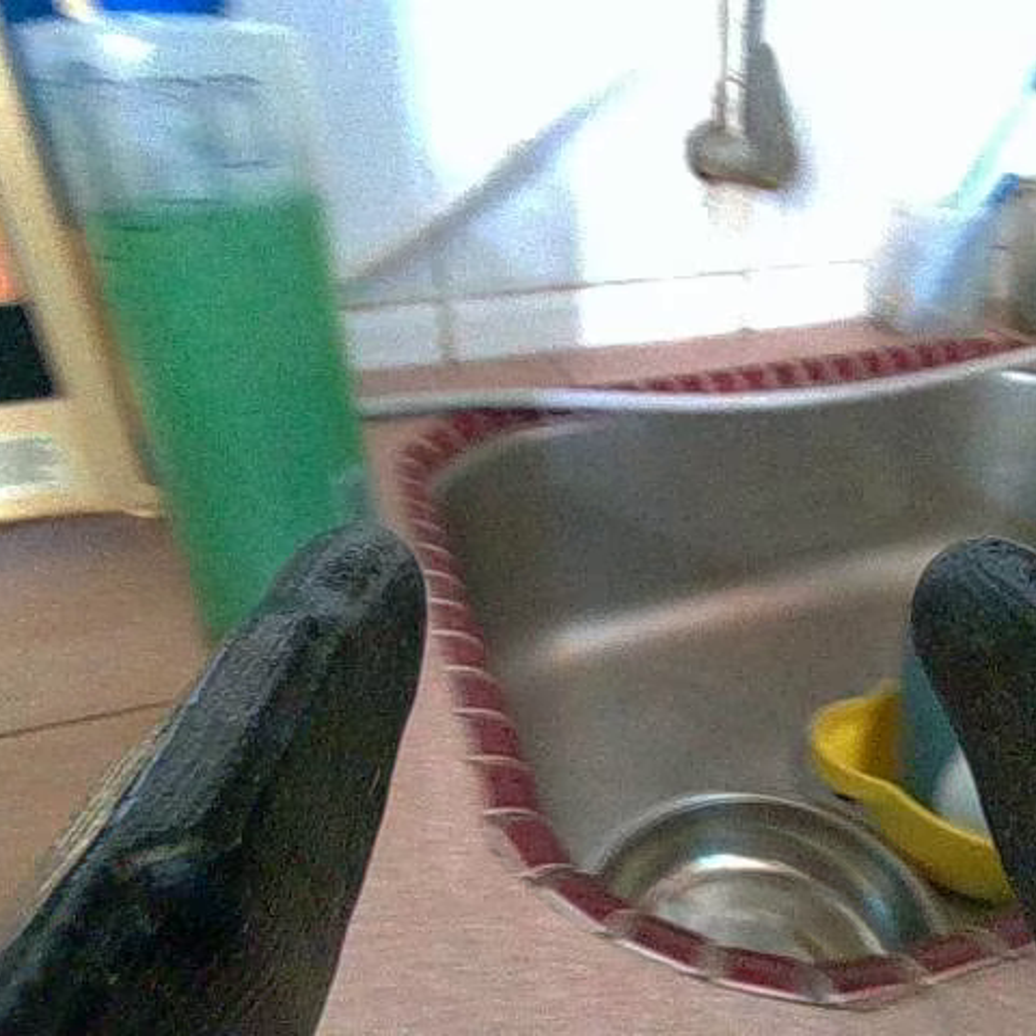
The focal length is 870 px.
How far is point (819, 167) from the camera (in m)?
0.526
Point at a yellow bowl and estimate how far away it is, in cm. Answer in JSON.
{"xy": [855, 732], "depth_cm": 38.3}
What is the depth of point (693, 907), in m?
0.357
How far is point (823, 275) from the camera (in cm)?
55.8
